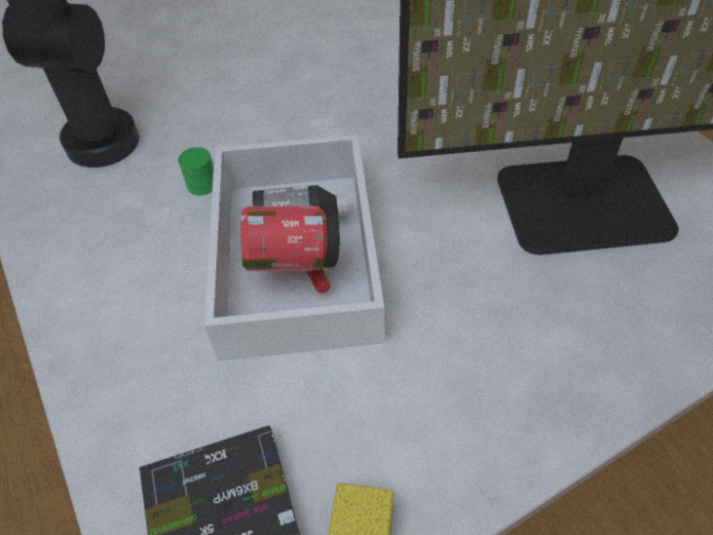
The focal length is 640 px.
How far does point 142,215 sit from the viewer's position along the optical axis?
924 mm

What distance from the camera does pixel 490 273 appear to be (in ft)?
2.740

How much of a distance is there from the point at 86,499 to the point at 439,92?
581 millimetres

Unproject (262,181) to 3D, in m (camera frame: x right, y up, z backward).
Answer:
(-0.138, 0.126, -0.942)

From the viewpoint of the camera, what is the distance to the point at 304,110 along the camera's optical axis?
1.063 metres

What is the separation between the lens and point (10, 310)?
1936 millimetres

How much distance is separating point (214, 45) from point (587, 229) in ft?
2.480

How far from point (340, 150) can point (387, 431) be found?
407 millimetres

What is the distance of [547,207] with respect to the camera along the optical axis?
35.12 inches

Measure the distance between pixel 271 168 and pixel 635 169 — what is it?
20.93 inches

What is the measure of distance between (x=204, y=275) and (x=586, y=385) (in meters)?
0.497

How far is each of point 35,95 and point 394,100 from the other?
24.34 inches

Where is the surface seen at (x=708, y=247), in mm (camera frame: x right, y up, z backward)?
(471, 27, -849)

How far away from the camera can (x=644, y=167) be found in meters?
0.935

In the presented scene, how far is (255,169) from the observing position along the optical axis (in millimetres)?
922

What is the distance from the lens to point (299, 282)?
32.83 inches

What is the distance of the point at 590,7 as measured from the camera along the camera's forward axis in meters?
0.664

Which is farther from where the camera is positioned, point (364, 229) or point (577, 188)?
point (577, 188)

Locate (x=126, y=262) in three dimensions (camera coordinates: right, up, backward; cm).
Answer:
(-31.1, 0.7, -87.0)
